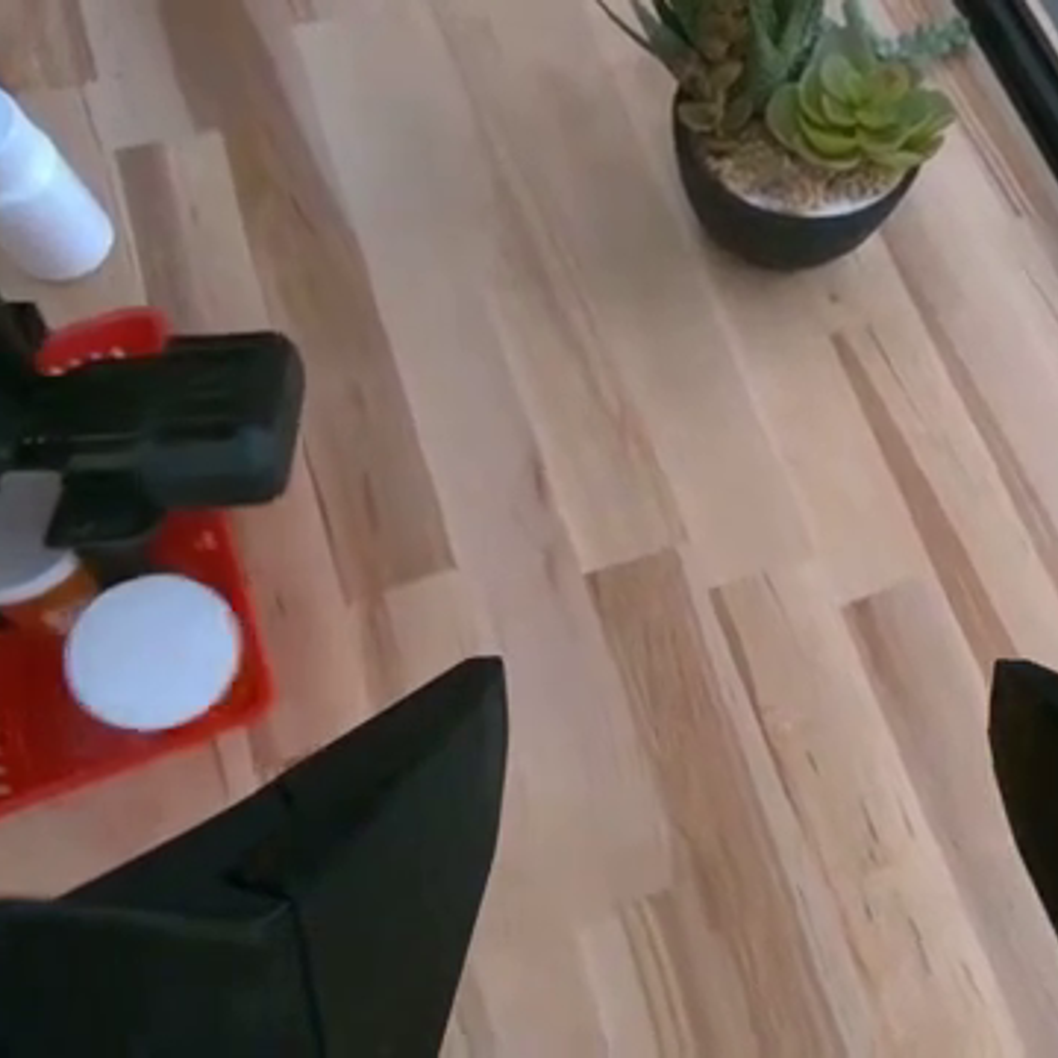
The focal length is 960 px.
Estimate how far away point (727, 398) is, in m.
0.399
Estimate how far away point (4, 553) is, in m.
0.276
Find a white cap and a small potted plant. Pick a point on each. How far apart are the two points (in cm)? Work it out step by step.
White cap: pixel (154, 648), depth ≈ 28.1 cm
Small potted plant: pixel (792, 113), depth ≈ 36.0 cm
Difference in the image plane ≈ 27.7 cm
Depth difference = 36.0 - 28.1 = 7.9 cm
Straight-line distance = sqrt(difference in the image plane^2 + depth difference^2) = sqrt(27.7^2 + 7.9^2) = 28.8 cm
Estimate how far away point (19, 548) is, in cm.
27.6
